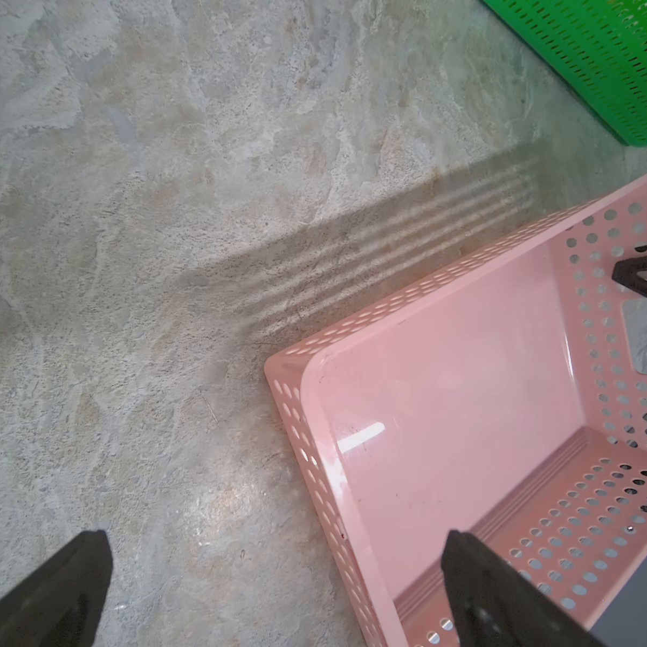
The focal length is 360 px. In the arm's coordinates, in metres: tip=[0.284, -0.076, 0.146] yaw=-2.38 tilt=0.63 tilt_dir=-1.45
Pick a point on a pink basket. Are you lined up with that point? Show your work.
Pink basket: pixel (470, 410)
Where the gripper would land if lowered vertically: (191, 430)
Offset right in the image ≈ 0.233 m
Offset up in the image ≈ -0.003 m
Image right, in the arm's axes = (cos(yaw), sin(yaw)) = (cos(-2.38), sin(-2.38)) = (-0.724, -0.690)
Image up, in the arm's axes = (-sin(yaw), cos(yaw)) = (0.690, -0.724)
Move = offset right · image right + offset up · image up = 0.233 · (-0.724, -0.690) + (-0.003) · (0.690, -0.724) = (-0.171, -0.159) m
Goal = tip + move = (0.284, -0.076) + (-0.171, -0.159) = (0.113, -0.235) m
Distance to move = √((-0.171)² + (-0.159)²) = 0.233 m
Lined up (within 0.02 m)? 0.233 ≥ 0.02, so no
